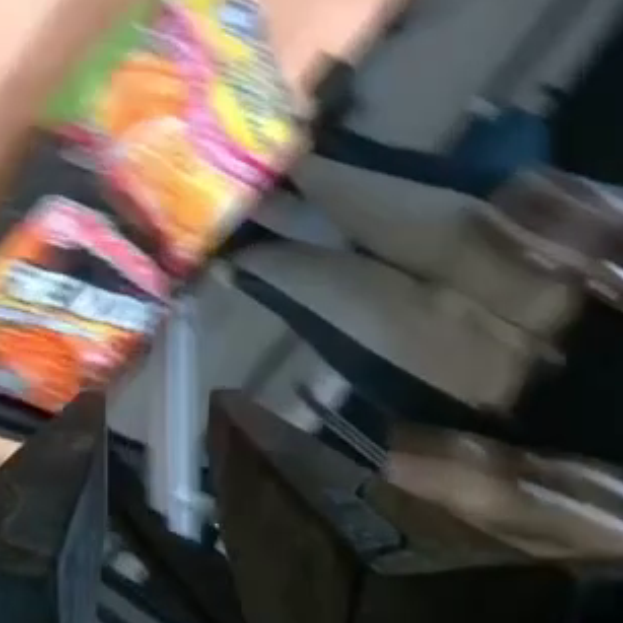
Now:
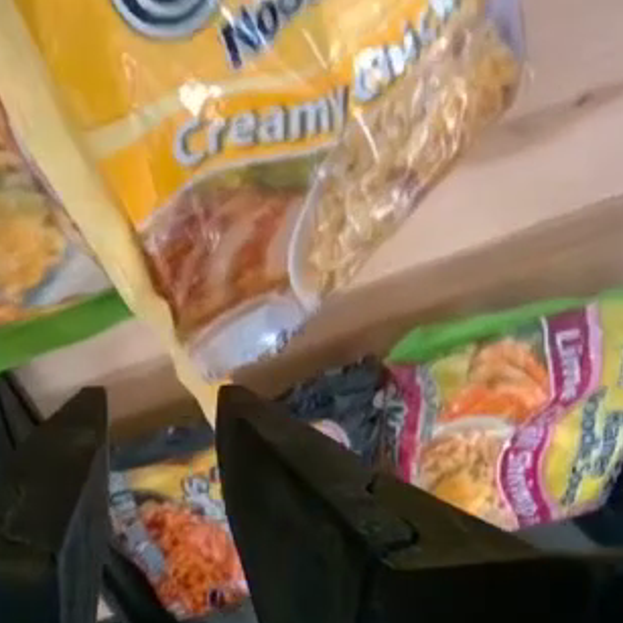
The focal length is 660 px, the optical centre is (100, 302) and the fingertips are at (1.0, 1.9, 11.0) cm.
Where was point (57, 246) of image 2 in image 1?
out of view
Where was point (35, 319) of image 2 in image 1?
out of view
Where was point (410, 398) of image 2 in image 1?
[90, 144]
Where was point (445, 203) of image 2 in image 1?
out of view
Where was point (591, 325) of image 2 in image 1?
[177, 10]
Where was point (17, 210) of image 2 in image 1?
out of view
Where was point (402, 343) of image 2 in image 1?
[51, 106]
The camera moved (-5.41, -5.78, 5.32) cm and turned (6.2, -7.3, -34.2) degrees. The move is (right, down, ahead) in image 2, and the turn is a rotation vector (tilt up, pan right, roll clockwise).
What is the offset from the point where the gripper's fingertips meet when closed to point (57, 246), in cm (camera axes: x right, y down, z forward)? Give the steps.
Same point in image 1: out of view, so can't triangulate
Estimated depth ≈ 17.1 cm
Right of the camera = (x − centre x) × depth / focal length = (57 − 100) × 17.1 / 660 = -1.1 cm
Down from the camera = (y − centre y) × depth / focal length = (246 − 302) × 17.1 / 660 = -1.5 cm
From the fingertips = (right, down, depth) − fingertips = (-1.1, -1.5, 17.1) − (1.0, 1.9, 11.0) = (-2.1, -3.4, 6.1) cm
Between the fingers? no
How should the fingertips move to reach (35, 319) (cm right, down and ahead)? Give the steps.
Same point in image 1: out of view, so can't triangulate
Estimated depth ≈ 19.2 cm
Right of the camera = (x − centre x) × depth / focal length = (35 − 100) × 19.2 / 660 = -1.9 cm
Down from the camera = (y − centre y) × depth / focal length = (319 − 302) × 19.2 / 660 = 0.5 cm
From the fingertips = (right, down, depth) − fingertips = (-1.9, 0.5, 19.2) − (1.0, 1.9, 11.0) = (-2.9, -1.4, 8.2) cm
Between the fingers? no
